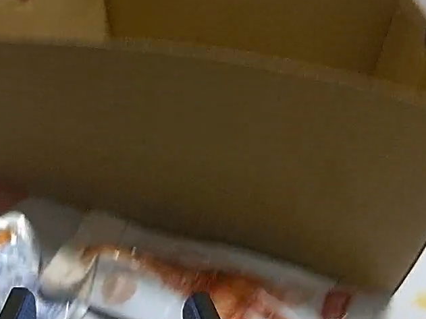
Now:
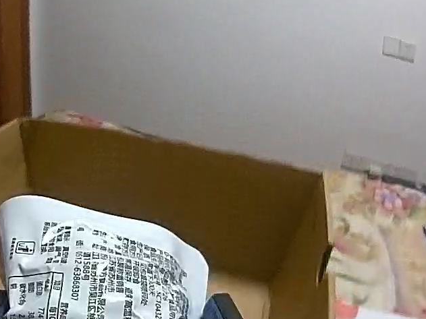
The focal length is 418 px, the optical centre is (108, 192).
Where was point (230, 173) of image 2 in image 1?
out of view
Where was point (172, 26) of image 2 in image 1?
out of view
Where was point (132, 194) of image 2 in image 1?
[217, 15]
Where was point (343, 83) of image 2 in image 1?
out of view
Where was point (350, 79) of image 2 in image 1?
out of view
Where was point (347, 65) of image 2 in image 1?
out of view
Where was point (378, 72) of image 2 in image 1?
out of view
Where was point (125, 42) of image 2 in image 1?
out of view
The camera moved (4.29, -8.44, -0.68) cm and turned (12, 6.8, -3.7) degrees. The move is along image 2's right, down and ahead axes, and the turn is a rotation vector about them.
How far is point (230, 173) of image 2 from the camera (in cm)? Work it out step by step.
Match in image 1: out of view, so can't triangulate
Depth ≈ 35.3 cm
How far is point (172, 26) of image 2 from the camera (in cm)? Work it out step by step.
Match in image 1: out of view, so can't triangulate
Depth ≈ 192.7 cm
